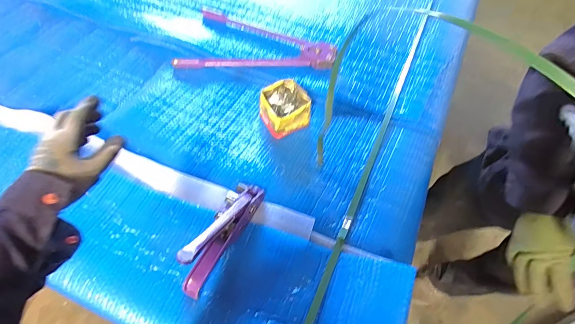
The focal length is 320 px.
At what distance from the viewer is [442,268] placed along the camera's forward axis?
119.5 cm

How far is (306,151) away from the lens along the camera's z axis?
80.6 centimetres

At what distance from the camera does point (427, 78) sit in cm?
91.8

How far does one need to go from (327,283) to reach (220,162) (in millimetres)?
374

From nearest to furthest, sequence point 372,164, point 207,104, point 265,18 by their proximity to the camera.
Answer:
point 372,164, point 207,104, point 265,18

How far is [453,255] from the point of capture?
1.40 m

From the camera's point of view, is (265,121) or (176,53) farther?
(176,53)

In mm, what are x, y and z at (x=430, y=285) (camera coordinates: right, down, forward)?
(557, 480, 1239)

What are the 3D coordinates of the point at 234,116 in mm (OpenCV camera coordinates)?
(-145, -124, 864)

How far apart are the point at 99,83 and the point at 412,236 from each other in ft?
3.04

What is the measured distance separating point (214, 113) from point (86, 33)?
0.53 meters

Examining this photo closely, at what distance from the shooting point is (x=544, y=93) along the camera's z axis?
51.2 cm

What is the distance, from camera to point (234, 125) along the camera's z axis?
0.85m

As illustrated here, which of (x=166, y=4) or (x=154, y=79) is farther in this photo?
(x=166, y=4)

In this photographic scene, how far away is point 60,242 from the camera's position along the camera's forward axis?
0.42 m

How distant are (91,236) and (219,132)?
0.37 meters

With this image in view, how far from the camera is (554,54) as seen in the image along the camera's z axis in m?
0.51

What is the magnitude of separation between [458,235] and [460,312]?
12.60 inches

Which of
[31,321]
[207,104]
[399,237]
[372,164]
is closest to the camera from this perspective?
[399,237]

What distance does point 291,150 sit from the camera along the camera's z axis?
0.81 meters

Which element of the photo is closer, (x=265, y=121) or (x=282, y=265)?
(x=282, y=265)

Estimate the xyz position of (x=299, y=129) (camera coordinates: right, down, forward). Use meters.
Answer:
(0.031, -0.086, 0.848)

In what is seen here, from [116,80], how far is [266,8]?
53.5cm
